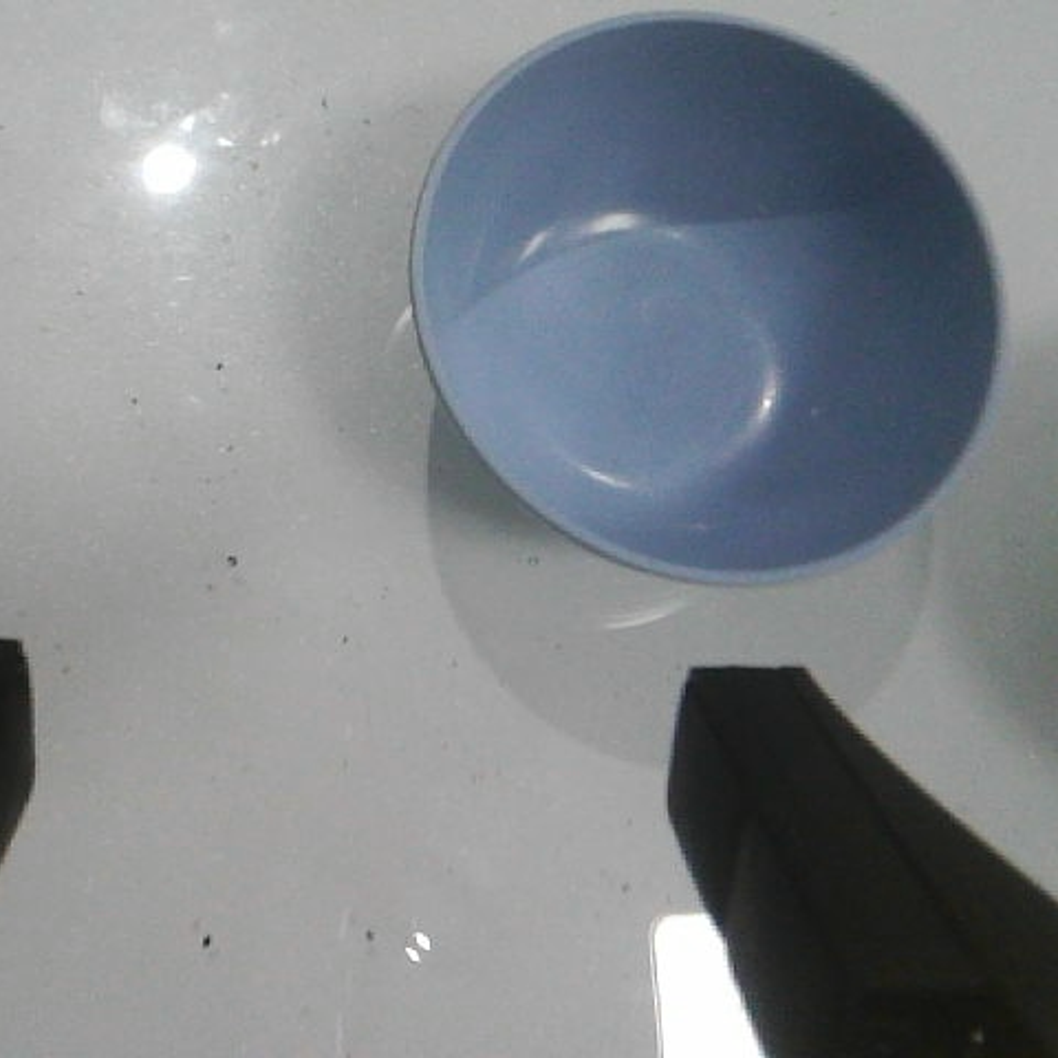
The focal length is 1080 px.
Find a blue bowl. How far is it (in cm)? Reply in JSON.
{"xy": [702, 265], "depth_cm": 29.6}
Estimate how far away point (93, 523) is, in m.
0.275
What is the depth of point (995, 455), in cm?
29.6
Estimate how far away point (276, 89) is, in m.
0.309
